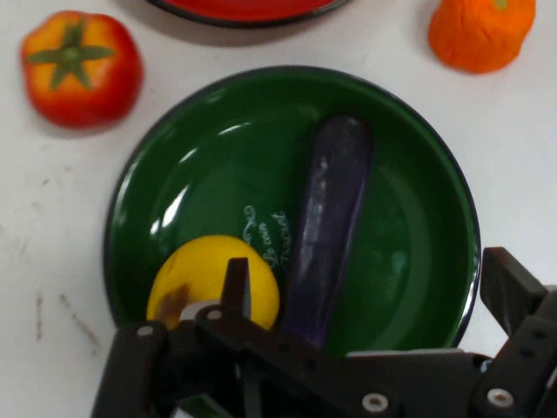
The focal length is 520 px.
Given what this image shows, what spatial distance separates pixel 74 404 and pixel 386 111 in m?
0.269

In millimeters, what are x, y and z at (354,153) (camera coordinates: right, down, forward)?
(46, -33, 320)

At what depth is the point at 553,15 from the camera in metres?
0.366

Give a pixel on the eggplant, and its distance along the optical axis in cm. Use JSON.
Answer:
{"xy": [330, 225], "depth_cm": 31.3}

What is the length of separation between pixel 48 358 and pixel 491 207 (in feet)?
0.989

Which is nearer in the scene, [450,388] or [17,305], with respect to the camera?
[450,388]

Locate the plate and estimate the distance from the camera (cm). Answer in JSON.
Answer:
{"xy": [218, 173], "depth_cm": 34.6}

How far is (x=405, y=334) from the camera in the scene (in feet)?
1.087

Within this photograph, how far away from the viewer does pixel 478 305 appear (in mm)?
343

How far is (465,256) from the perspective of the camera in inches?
12.57

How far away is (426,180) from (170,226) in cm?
16.7

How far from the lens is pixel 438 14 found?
0.333 metres

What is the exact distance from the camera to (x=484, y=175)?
0.347m

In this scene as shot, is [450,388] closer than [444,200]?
Yes

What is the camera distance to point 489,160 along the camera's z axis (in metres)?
0.348

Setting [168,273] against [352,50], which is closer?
[168,273]

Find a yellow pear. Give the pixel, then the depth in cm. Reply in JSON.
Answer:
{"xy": [205, 273], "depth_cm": 27.5}

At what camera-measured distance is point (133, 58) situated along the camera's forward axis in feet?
1.058

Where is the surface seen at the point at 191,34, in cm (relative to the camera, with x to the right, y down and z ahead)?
(-6.1, -12.1, 36.7)

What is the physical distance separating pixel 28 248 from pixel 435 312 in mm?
266
